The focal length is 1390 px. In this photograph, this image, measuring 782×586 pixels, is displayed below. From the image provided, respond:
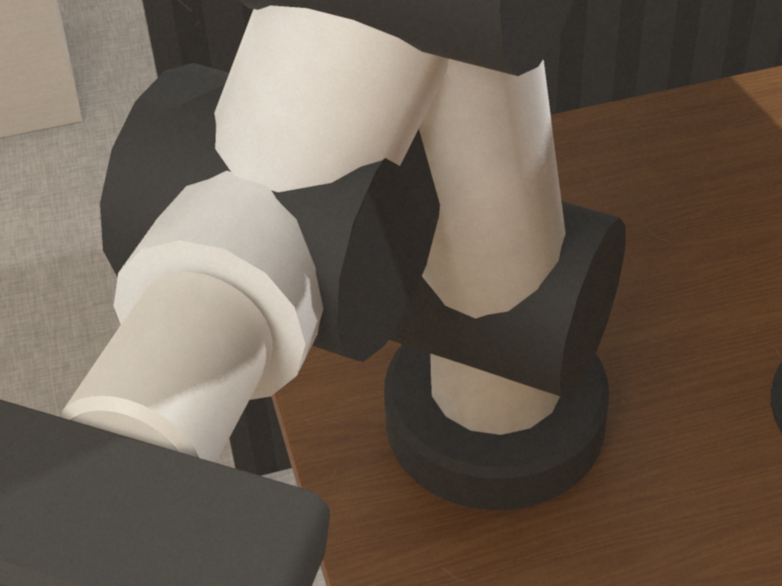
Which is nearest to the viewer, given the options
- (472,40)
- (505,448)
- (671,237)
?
(472,40)

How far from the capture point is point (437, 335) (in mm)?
641

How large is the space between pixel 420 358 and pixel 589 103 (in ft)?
2.09

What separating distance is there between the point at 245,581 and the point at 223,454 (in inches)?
48.72

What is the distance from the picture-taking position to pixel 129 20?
7.206ft

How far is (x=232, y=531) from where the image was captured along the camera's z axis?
379 mm

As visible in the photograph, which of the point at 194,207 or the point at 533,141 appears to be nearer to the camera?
the point at 194,207

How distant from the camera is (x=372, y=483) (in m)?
0.72

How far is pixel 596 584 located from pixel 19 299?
1.25m

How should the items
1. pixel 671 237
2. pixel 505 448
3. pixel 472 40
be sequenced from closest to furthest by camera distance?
1. pixel 472 40
2. pixel 505 448
3. pixel 671 237

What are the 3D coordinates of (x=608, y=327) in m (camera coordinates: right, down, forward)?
(0.124, 0.020, 0.790)

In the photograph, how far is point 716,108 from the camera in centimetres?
92.2

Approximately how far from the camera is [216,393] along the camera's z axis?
42.2 centimetres

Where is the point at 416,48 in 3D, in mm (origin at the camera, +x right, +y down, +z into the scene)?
(8, -77, 437)

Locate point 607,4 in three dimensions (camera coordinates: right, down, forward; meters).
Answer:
(0.192, -0.257, 1.232)

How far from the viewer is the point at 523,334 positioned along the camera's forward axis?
0.62m

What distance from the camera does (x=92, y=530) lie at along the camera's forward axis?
1.228 feet

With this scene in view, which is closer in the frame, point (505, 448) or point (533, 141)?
point (533, 141)

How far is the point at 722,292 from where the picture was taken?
0.81 meters

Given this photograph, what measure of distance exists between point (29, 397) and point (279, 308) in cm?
127.7

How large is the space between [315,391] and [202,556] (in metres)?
0.39

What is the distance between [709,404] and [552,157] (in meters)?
0.24

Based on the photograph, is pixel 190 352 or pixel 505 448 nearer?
pixel 190 352
